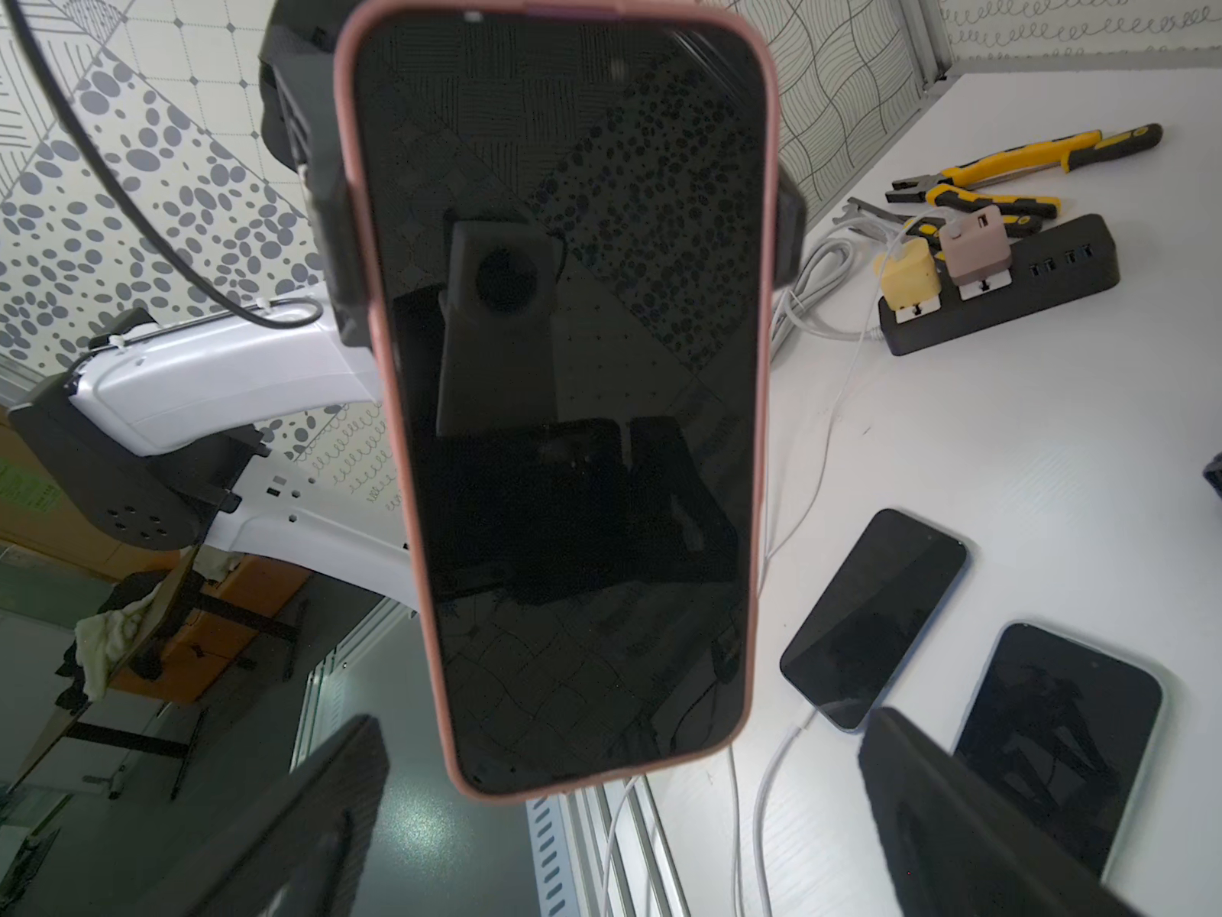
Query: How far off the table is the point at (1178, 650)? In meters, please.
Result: 0.000 m
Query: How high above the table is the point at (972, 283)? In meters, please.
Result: 0.032 m
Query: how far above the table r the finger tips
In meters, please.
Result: 0.314 m
